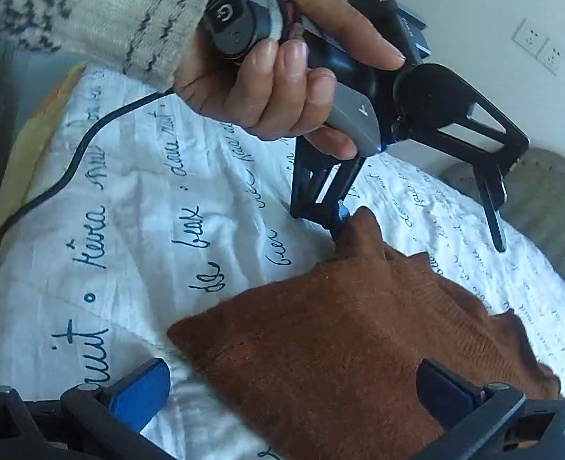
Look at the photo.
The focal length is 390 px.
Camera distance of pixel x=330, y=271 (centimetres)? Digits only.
21.6
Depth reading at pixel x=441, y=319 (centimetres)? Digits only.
28.4
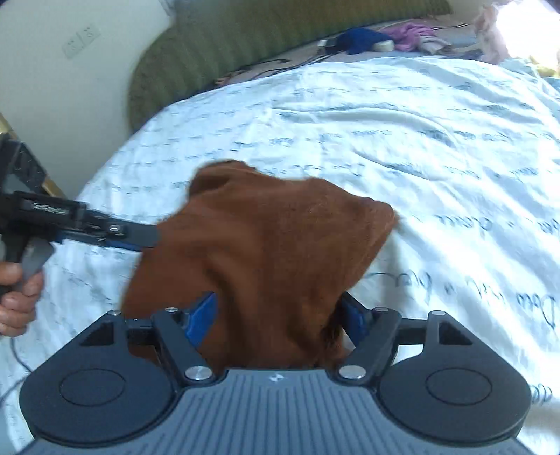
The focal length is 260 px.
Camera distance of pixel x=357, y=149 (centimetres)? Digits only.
27.7
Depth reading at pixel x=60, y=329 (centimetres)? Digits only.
26.8
